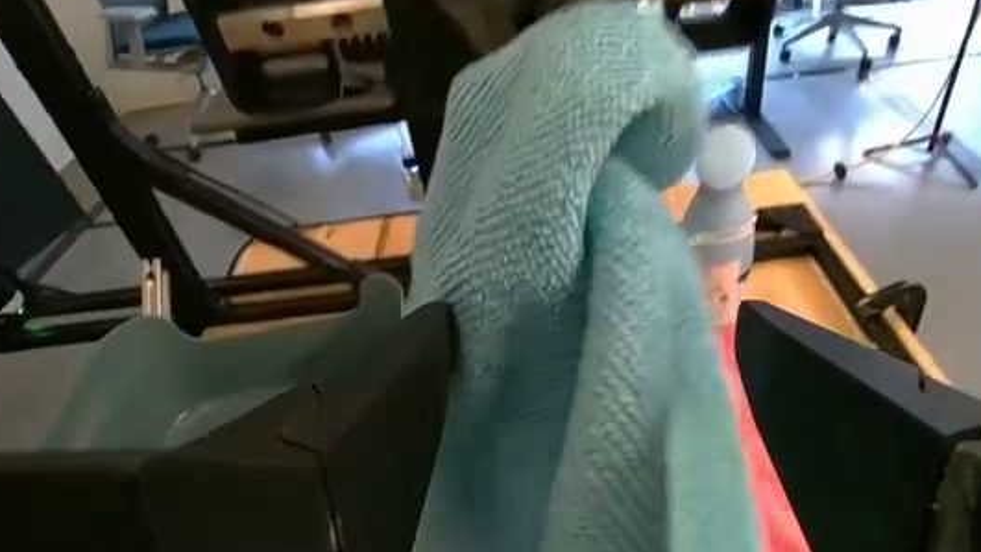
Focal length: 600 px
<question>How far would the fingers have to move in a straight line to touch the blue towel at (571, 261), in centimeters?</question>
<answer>About 1.7 cm</answer>
